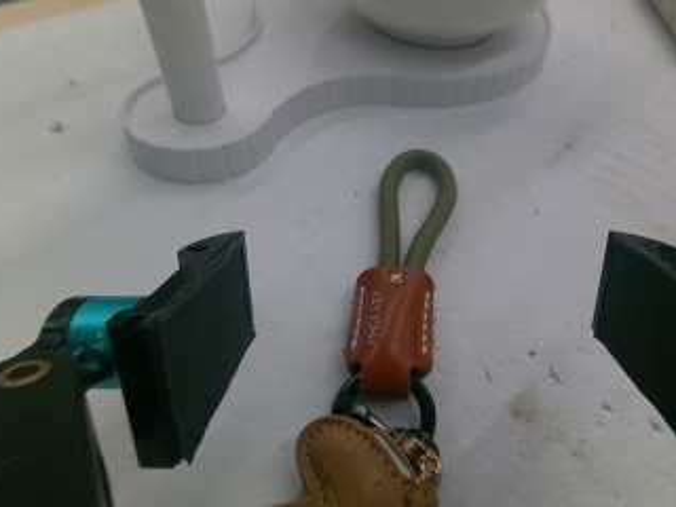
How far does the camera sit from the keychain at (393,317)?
12.8 cm
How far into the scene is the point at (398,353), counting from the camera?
12.1 cm
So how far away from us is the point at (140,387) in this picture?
7.1 cm
